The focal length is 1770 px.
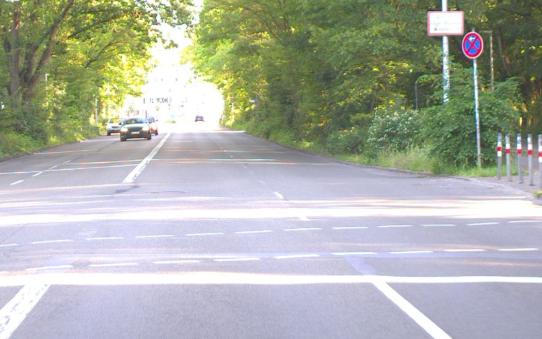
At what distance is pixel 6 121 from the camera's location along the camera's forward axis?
248ft

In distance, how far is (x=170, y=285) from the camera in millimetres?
15932

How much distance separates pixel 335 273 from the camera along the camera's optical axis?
56.5 ft

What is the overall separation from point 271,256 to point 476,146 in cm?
2282

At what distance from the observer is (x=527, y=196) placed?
31512 mm

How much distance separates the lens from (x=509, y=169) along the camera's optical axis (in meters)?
39.6

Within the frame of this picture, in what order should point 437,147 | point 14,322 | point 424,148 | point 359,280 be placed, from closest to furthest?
point 14,322
point 359,280
point 437,147
point 424,148

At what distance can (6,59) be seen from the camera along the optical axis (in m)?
78.3

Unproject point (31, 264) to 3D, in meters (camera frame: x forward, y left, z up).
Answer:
(18.71, 2.54, -1.01)

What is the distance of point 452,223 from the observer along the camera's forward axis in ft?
80.3

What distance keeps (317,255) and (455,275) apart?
2.20m

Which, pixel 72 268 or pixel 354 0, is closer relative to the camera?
pixel 72 268

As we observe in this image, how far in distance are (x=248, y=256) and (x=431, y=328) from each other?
6462mm

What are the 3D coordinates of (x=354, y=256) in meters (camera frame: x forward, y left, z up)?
(18.97, -0.89, -0.92)

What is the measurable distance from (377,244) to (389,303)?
244 inches

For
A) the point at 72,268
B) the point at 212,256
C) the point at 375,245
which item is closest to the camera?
the point at 72,268

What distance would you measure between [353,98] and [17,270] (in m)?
45.4

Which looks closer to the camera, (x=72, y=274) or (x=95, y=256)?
(x=72, y=274)

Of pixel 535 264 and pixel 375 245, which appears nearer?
pixel 535 264

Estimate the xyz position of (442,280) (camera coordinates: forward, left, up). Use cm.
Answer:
(1657, -160, -103)

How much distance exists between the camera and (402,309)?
46.0 ft

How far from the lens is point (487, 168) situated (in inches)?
1594

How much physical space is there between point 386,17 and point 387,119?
150 inches
